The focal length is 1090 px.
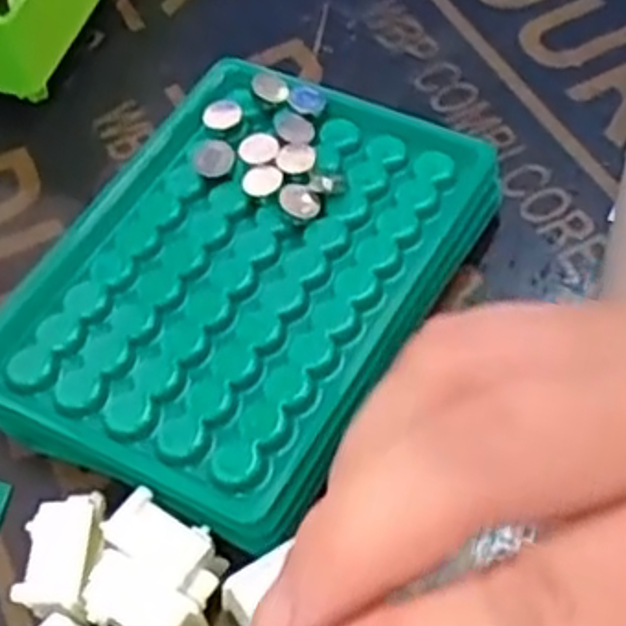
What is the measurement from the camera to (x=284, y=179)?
0.30 meters

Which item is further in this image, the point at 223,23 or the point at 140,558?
the point at 223,23

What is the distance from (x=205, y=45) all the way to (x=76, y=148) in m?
0.06

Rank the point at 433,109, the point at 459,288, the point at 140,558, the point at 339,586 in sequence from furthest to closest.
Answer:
the point at 433,109, the point at 459,288, the point at 140,558, the point at 339,586

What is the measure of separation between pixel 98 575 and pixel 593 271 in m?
0.16

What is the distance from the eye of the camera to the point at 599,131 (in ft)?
1.11

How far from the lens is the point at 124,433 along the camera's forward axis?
273mm

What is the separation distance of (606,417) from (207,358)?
0.468 feet

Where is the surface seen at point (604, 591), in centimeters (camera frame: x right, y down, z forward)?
(4.0, 3.8, 14.8)

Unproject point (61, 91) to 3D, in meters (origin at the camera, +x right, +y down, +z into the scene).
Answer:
(-0.084, -0.074, 0.372)

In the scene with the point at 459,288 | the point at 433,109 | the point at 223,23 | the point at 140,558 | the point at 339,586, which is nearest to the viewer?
the point at 339,586

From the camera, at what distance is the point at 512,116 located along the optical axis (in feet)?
1.12

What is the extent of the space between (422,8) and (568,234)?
0.11 m

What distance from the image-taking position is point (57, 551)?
0.26 metres

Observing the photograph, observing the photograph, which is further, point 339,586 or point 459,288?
point 459,288

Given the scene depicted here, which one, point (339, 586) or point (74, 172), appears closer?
point (339, 586)

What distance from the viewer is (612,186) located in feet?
1.06

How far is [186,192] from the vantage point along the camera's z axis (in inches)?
12.35

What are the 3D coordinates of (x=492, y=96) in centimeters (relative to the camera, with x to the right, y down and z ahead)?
(5.8, -7.0, 34.9)

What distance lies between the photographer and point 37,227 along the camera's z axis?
342mm

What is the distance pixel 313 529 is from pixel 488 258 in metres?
0.17

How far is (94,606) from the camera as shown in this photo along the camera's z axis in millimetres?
253

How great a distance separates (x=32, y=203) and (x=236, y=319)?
99mm
